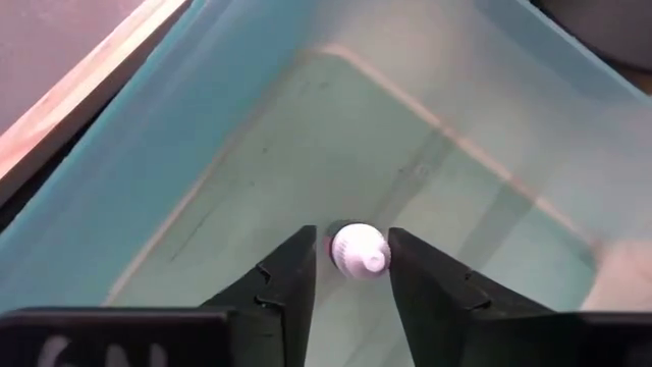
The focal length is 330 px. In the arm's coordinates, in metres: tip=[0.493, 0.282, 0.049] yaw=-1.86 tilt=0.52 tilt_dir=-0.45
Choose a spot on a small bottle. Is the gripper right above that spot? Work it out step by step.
Small bottle: pixel (359, 250)
Where the gripper would land: (359, 243)
Offset right in the picture: about -0.002 m
Offset up in the picture: about -0.002 m
Picture right, in the arm's axes = (cos(yaw), sin(yaw)) = (cos(-1.86), sin(-1.86)) = (-0.285, -0.958)
Picture up, in the arm's axes = (-sin(yaw), cos(yaw)) = (0.958, -0.285)
Move = offset right * picture right + offset up * picture up = -0.002 * (-0.285, -0.958) + (-0.002) * (0.958, -0.285) = (-0.001, 0.002) m
New position = tip + move = (0.493, 0.282) + (-0.001, 0.002) = (0.492, 0.284) m
Length of the move = sqrt((-0.001)^2 + 0.002^2) = 0.002 m
Lined up (within 0.02 m)? 0.002 < 0.02, so yes
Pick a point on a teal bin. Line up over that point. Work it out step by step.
Teal bin: pixel (205, 164)
Where the gripper would land: (359, 243)
Offset right in the picture: about -0.058 m
Offset up in the picture: about 0.032 m
Picture right, in the arm's axes = (cos(yaw), sin(yaw)) = (cos(-1.86), sin(-1.86)) = (-0.285, -0.958)
Picture up, in the arm's axes = (-sin(yaw), cos(yaw)) = (0.958, -0.285)
Move = offset right * picture right + offset up * picture up = -0.058 * (-0.285, -0.958) + 0.032 * (0.958, -0.285) = (0.047, 0.046) m
New position = tip + move = (0.493, 0.282) + (0.047, 0.046) = (0.540, 0.328) m
Length of the move = sqrt(0.047^2 + 0.046^2) = 0.066 m
Already lined up (within 0.02 m)? 0.066 >= 0.02, so no
